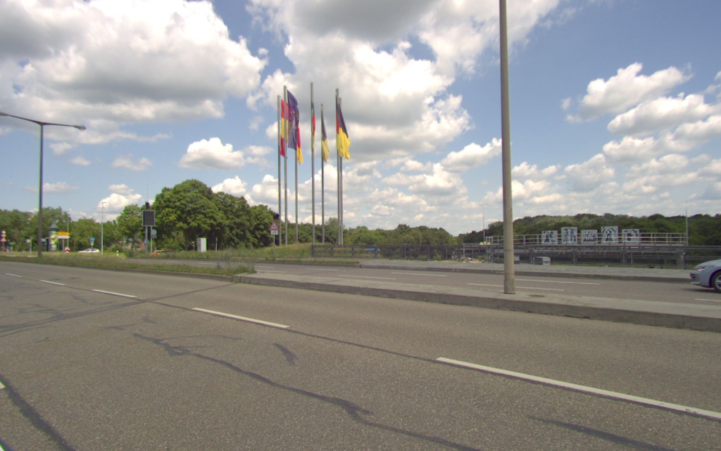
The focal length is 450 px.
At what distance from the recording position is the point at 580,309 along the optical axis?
24.5ft

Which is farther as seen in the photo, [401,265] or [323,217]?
[323,217]

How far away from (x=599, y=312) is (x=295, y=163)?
179ft

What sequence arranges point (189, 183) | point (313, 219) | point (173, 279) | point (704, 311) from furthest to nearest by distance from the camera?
point (189, 183)
point (313, 219)
point (173, 279)
point (704, 311)

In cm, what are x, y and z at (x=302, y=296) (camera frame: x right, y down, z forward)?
(-136, 160, 1032)

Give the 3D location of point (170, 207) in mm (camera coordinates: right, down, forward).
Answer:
(-29935, -2825, 70013)

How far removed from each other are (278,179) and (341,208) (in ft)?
28.6

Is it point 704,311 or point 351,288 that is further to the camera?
point 351,288

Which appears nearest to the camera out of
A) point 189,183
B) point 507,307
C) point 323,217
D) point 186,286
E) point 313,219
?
point 507,307

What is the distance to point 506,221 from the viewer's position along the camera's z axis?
911cm

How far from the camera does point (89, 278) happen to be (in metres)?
18.1

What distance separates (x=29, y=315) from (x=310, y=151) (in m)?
44.7

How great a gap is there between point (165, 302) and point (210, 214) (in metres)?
65.4

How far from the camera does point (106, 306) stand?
9.59 m

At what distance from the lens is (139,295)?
1120cm

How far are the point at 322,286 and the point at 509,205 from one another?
16.8ft

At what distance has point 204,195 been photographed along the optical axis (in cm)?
7552

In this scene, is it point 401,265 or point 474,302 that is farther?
point 401,265

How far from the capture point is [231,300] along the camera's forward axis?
1008 centimetres

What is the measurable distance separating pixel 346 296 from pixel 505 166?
4.43 meters

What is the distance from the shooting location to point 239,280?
14.1 metres

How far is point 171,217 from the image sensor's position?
69.2 m

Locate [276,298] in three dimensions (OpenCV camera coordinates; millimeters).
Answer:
(-1935, 1625, 10197)
